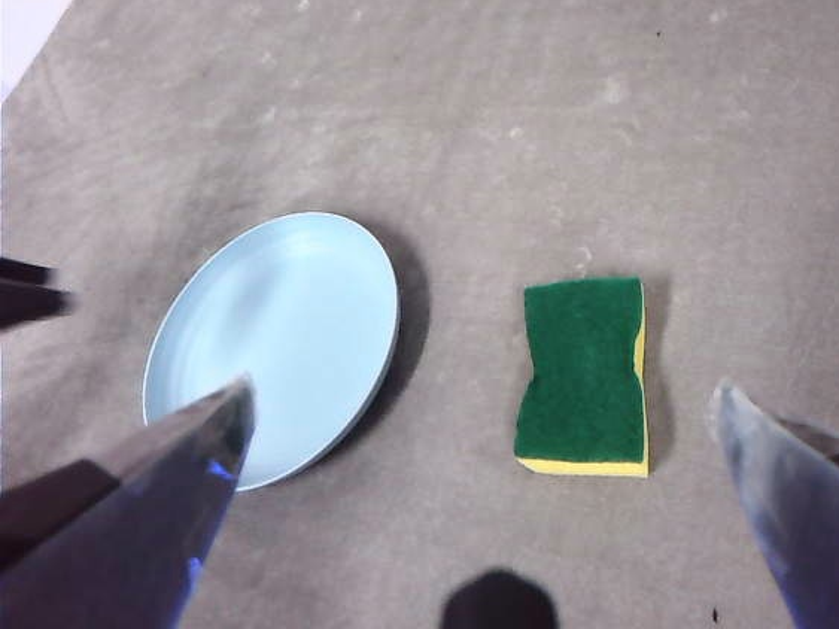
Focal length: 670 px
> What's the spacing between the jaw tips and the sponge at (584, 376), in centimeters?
22.0 cm
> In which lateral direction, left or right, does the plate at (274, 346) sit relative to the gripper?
left
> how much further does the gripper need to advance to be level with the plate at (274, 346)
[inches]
11.8 in
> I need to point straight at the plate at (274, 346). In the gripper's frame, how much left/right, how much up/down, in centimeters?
14.7 cm to the left; 14.6 cm down
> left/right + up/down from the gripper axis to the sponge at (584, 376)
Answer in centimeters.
5.0 cm to the right; 10.4 cm down
